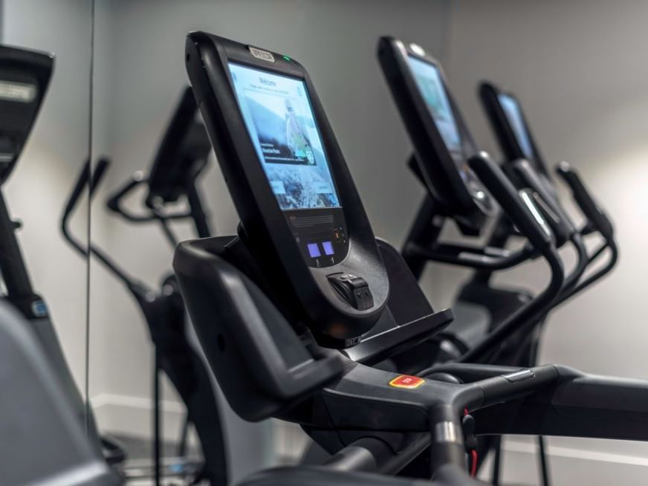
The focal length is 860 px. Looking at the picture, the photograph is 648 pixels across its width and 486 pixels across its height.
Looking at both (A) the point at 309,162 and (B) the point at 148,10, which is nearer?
(A) the point at 309,162

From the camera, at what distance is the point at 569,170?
2.61 metres

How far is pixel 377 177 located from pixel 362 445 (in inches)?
105

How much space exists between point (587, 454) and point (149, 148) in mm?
2337

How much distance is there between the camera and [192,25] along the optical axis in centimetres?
372

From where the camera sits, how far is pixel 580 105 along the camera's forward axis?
153 inches

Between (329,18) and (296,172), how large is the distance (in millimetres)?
2223

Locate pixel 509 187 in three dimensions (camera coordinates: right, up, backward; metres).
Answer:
(0.39, 0.12, -1.80)

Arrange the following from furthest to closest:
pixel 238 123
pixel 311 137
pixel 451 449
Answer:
pixel 311 137
pixel 238 123
pixel 451 449

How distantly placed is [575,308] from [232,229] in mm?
1584

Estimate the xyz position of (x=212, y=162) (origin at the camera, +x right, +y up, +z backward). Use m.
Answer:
(-0.51, 0.37, -3.94)

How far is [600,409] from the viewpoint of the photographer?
1380mm

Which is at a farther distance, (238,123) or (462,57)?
(462,57)

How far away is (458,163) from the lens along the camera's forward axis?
213 cm

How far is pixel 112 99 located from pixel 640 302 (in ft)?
8.18

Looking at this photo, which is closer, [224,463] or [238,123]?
[238,123]

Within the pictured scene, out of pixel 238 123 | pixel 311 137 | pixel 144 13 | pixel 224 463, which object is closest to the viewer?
pixel 238 123

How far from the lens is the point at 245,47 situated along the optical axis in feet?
4.17

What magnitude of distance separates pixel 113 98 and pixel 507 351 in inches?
90.4

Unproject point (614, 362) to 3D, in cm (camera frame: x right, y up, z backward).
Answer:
(125, -51, -370)

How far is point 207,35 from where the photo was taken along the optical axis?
3.91ft

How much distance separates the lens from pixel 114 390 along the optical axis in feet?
13.0

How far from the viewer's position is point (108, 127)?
12.8 feet
